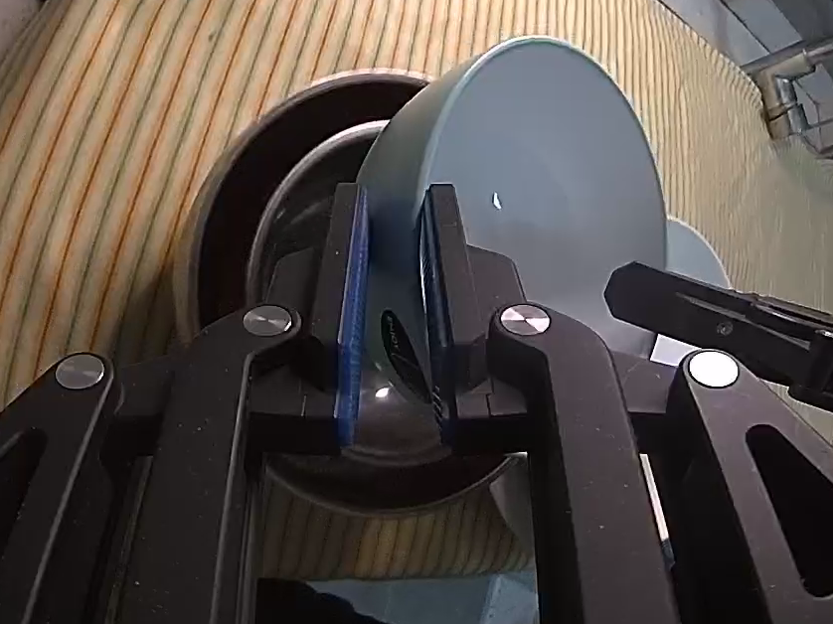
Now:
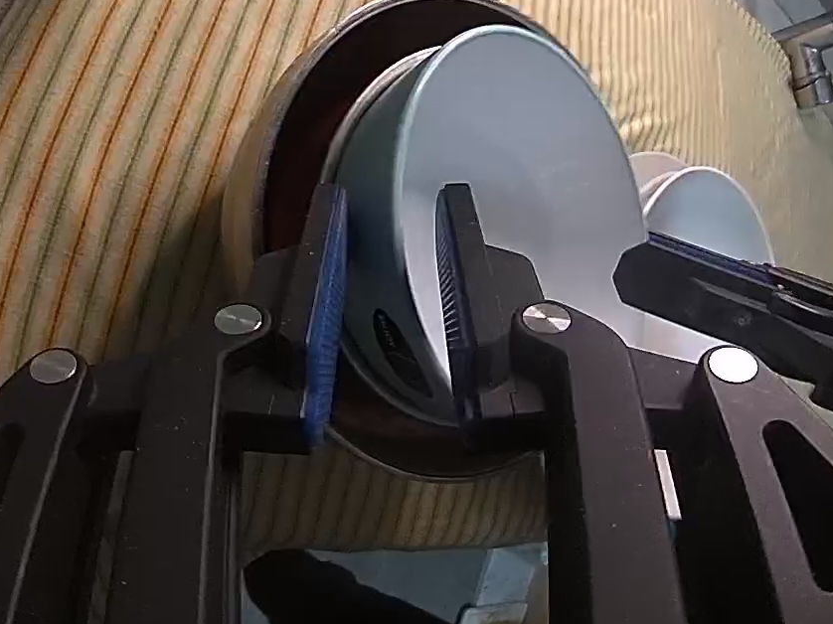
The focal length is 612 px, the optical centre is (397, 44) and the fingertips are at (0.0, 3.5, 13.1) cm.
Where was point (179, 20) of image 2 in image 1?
[138, 99]
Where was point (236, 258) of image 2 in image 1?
[183, 322]
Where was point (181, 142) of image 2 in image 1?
[142, 212]
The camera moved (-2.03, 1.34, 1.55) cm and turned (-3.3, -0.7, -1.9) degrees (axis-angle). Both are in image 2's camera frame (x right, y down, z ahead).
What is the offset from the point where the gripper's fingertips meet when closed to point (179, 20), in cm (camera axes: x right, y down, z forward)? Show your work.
Same point in image 1: (138, 99)
Lens distortion: too large to triangulate
Depth by eye ≈ 20.3 cm
Right of the camera ≈ -7.6 cm
Down from the camera ≈ -0.8 cm
From the fingertips = (right, down, depth) - fingertips = (-7.6, -0.8, 20.3) - (0.0, 3.5, 13.1) = (-7.6, -4.3, 7.2) cm
Would closing now pinch that exact spot? no
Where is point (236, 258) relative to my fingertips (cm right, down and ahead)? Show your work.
Same point in image 1: (183, 322)
Lens distortion: too large to triangulate
Depth by eye ≈ 13.2 cm
Right of the camera ≈ -3.7 cm
Down from the camera ≈ 4.9 cm
From the fingertips = (right, down, depth) - fingertips = (-3.7, 4.9, 13.2) - (0.0, 3.5, 13.1) = (-3.7, 1.4, 0.1) cm
Would closing now pinch that exact spot? maybe
